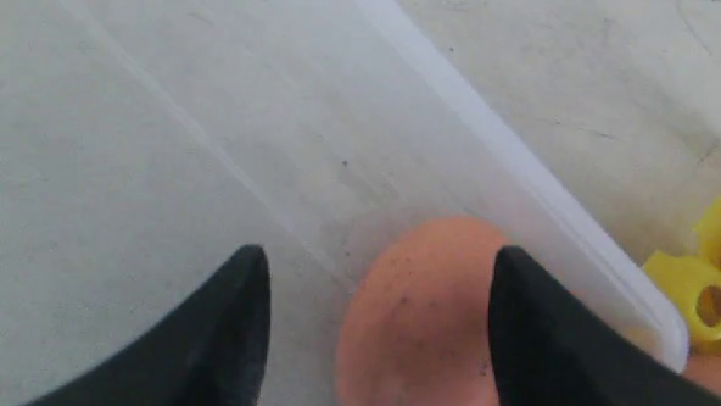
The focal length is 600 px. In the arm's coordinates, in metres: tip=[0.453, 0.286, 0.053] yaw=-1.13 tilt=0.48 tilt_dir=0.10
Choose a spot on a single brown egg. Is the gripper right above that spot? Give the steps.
Single brown egg: at (414, 350)
Going straight down, the gripper lands at: (371, 276)
Offset right in the image ~ 0.008 m
Offset up in the image ~ -0.014 m
Image right, in the arm's axes = (cos(yaw), sin(yaw)) = (cos(-1.13), sin(-1.13)) = (0.427, -0.904)
Image up, in the arm's axes = (-sin(yaw), cos(yaw)) = (0.904, 0.427)
Move = offset right * image right + offset up * image up = 0.008 * (0.427, -0.904) + (-0.014) * (0.904, 0.427) = (-0.009, -0.013) m
New position = tip + move = (0.453, 0.286) + (-0.009, -0.013) = (0.444, 0.273) m
Distance to move = sqrt((-0.009)**2 + (-0.013)**2) = 0.016 m
Lined up (within 0.02 m)? 0.016 < 0.02, so yes
